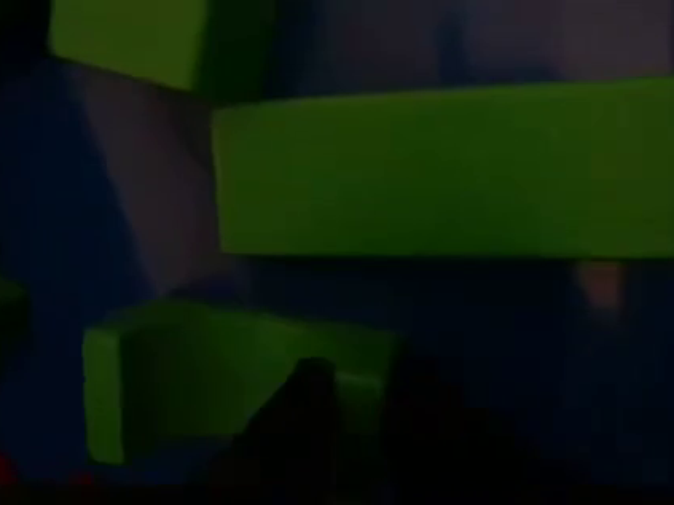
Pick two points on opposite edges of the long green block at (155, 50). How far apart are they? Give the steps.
Physical size ≈ 4.0 cm
Endpoints: (53, 50), (268, 50)
Size in the image = 268 - 53 = 215 px
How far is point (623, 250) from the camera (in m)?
0.08
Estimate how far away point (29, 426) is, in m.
0.14
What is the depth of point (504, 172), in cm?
8.1
